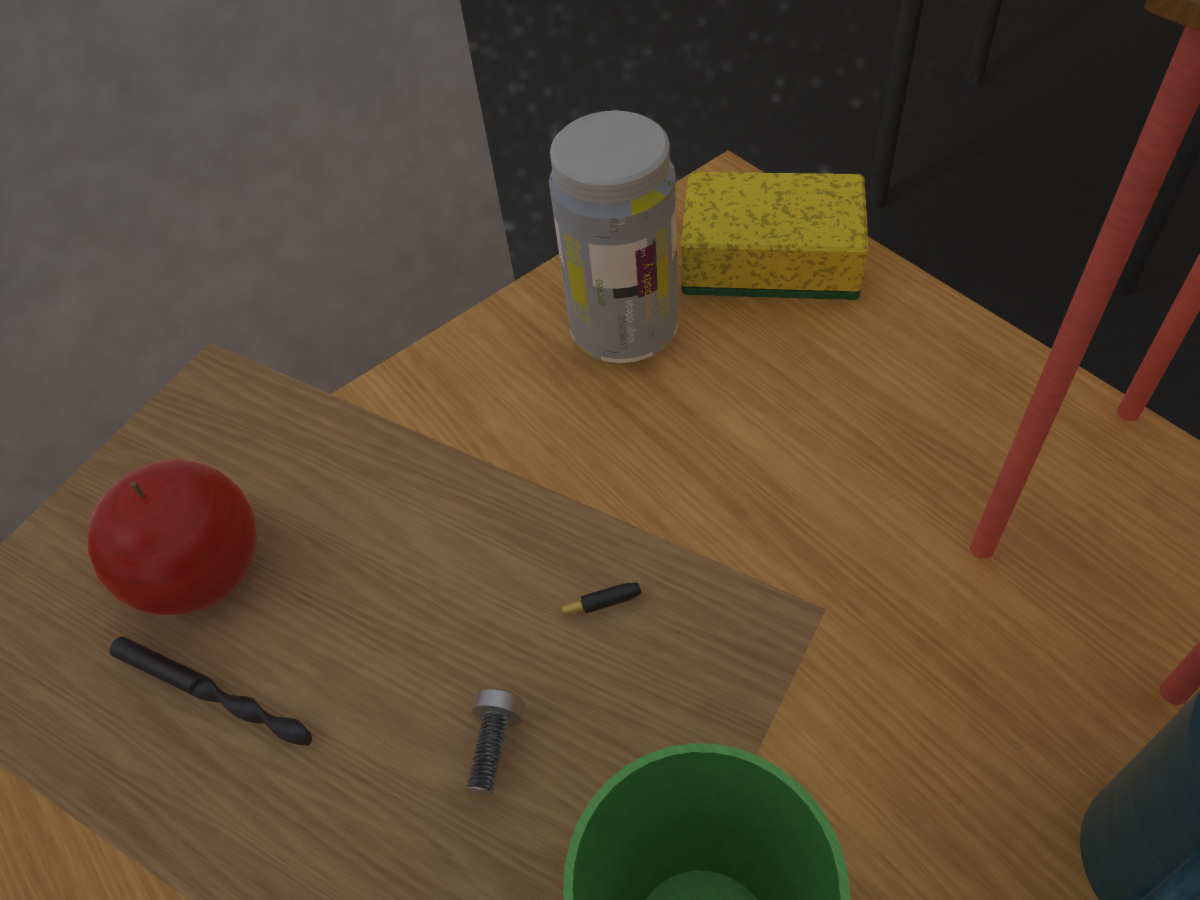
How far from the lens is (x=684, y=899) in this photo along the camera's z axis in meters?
0.399

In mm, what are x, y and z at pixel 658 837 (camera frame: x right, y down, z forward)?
(22, 146, 375)

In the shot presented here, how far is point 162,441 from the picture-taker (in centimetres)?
57.1

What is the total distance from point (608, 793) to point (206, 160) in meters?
0.698

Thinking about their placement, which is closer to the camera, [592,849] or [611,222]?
[592,849]

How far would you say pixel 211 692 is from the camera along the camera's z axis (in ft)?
1.526

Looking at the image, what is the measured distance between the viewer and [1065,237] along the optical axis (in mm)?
1495

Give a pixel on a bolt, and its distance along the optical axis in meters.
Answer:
(491, 736), 0.433 meters

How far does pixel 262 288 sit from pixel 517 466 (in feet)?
1.686

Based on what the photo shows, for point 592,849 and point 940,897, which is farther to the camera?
point 940,897

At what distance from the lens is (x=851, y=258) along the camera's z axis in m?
0.571

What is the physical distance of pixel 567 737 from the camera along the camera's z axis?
1.467ft

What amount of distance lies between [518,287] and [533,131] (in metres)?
1.222

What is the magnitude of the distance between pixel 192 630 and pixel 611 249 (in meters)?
0.283

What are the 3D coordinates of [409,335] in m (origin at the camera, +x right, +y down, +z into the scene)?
(-0.212, -0.127, 1.110)

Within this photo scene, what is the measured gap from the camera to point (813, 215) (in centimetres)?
58.5

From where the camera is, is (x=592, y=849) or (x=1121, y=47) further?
(x=1121, y=47)

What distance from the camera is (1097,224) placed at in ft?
4.942
